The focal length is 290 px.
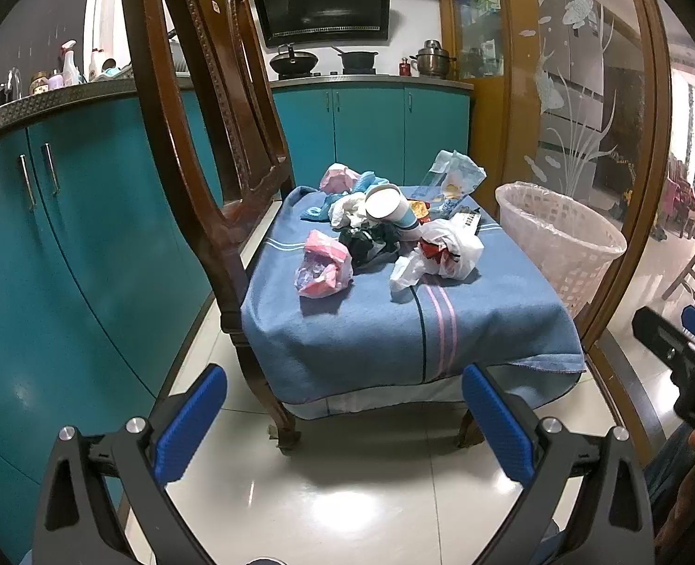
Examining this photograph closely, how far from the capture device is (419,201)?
0.438 meters

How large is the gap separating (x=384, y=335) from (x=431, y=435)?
441 mm

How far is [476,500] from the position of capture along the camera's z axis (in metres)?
0.427

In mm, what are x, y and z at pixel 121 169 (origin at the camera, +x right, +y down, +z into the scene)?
(-510, -258, 460)

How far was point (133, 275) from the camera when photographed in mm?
544

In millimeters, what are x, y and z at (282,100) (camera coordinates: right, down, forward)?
(-375, -1066, 1406)

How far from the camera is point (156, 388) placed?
1.980ft

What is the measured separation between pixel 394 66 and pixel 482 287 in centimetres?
206.4

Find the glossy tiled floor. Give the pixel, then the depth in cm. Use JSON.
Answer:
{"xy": [355, 497], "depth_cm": 47.2}

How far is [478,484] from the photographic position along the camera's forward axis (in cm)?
45.7

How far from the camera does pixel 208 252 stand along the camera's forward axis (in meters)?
0.262

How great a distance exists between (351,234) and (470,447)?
0.552 m

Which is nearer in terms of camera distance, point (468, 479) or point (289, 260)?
point (289, 260)

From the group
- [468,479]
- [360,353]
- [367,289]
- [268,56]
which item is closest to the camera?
[360,353]

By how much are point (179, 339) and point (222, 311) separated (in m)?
0.586

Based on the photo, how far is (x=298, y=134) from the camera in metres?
1.540

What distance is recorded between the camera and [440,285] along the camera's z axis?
331 mm

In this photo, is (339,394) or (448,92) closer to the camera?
(339,394)
